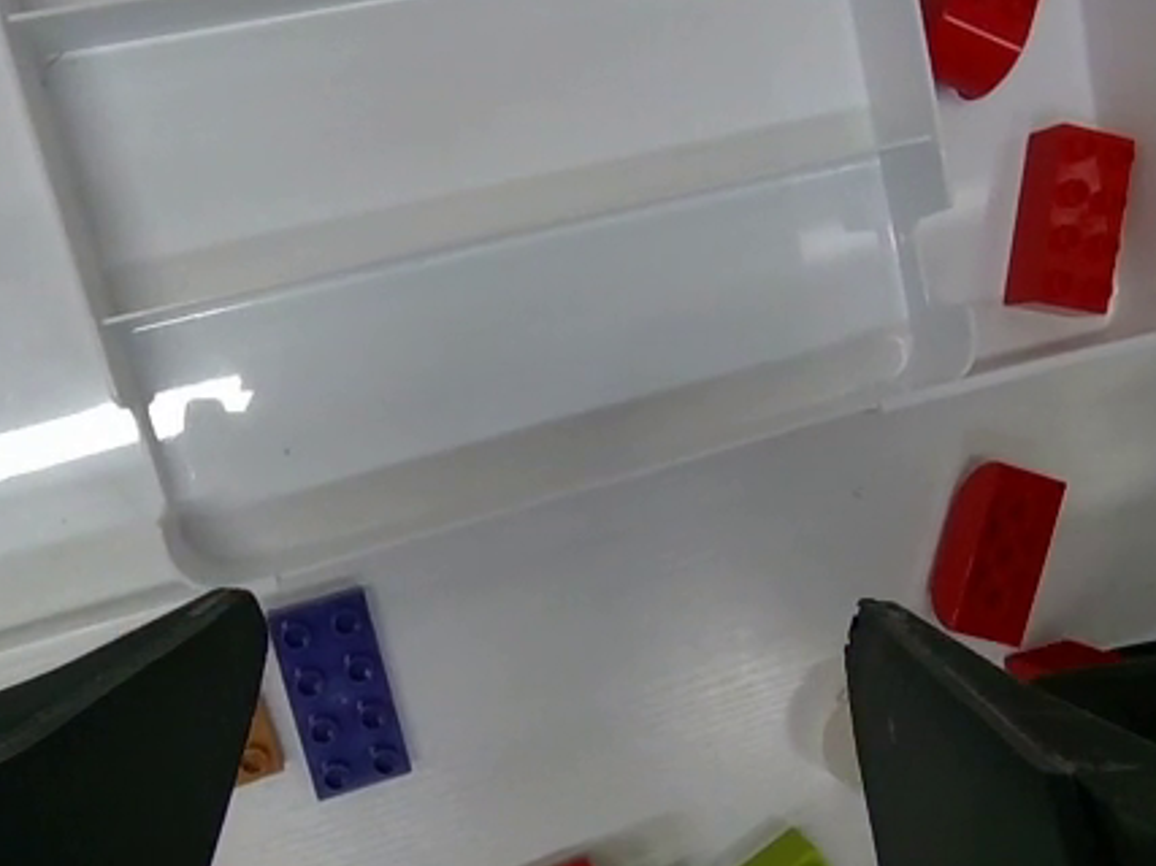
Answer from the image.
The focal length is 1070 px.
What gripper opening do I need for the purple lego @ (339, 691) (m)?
Around 0.031m, I'd say.
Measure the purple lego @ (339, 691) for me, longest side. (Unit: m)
I'd guess 0.064m.
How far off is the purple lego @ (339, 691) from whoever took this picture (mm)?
Roughly 341mm from the viewpoint.
